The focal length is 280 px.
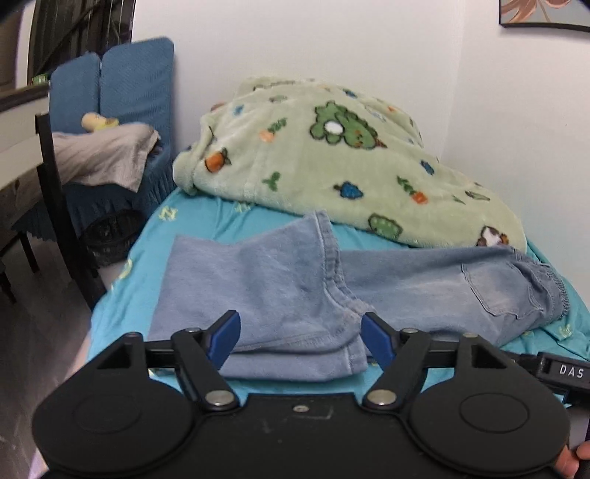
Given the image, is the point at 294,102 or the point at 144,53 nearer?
the point at 294,102

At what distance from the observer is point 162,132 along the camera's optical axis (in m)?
0.902

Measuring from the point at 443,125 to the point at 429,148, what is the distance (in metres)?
0.138

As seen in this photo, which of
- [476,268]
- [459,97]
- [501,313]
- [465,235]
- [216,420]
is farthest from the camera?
[459,97]

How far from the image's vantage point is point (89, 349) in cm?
23.9

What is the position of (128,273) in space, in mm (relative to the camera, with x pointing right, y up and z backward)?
(-266, -33, -361)

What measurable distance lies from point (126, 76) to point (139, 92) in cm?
10.3

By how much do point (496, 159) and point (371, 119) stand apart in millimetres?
547

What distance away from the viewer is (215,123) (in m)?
0.653

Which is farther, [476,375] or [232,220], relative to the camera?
[232,220]

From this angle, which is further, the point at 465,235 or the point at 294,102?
the point at 294,102

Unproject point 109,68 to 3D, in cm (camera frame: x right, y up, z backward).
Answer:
(-77.4, 74.2, -70.9)

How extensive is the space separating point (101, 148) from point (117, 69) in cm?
48.0

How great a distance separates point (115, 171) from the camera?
0.615 m

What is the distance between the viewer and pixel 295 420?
0.174ft

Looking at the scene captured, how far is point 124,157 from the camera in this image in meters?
0.616

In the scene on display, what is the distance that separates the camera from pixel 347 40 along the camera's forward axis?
0.836 m

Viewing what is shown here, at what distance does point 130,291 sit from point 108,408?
34.9cm

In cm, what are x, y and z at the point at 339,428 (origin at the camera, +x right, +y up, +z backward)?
(0.8, -3.8, -5.0)

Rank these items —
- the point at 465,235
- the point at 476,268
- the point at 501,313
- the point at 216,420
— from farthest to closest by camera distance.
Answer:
the point at 465,235, the point at 476,268, the point at 501,313, the point at 216,420

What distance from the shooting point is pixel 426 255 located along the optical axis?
0.394m

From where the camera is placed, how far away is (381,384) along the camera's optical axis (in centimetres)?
6.5

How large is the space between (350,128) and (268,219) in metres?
0.302
